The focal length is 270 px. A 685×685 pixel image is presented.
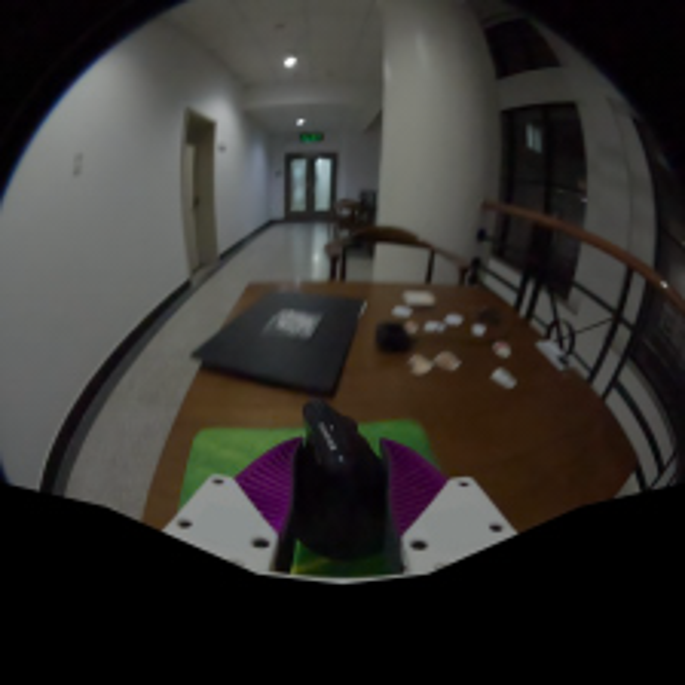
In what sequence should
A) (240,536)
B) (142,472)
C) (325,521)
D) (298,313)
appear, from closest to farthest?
(240,536)
(325,521)
(298,313)
(142,472)

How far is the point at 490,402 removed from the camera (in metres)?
0.294

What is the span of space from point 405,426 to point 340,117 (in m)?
5.531

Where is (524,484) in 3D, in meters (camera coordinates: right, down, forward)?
(0.180, 0.142, 0.188)

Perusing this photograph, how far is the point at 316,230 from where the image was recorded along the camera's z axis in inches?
196.14

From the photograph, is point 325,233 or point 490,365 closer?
point 490,365

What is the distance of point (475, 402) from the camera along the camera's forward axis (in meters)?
0.294

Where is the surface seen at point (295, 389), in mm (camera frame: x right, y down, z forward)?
(-55, 56, 303)

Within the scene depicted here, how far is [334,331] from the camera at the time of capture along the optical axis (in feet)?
1.314

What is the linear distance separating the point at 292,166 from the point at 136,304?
516.9 centimetres

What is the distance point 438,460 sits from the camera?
22.6 centimetres

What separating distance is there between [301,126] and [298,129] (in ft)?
0.745

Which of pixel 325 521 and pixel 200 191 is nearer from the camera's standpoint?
pixel 325 521

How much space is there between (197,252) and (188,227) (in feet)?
1.388

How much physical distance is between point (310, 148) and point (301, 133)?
47.1 cm

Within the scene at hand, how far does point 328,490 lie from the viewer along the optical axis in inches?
4.12

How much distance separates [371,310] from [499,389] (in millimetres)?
271

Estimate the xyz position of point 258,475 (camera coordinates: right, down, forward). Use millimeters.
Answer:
(-36, 57, 100)

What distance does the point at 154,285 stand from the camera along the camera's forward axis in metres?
1.647

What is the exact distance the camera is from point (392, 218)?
143.7cm

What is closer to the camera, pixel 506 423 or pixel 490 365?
pixel 506 423

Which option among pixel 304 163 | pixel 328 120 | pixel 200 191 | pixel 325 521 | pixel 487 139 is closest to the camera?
pixel 325 521

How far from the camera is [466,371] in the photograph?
34.7 centimetres
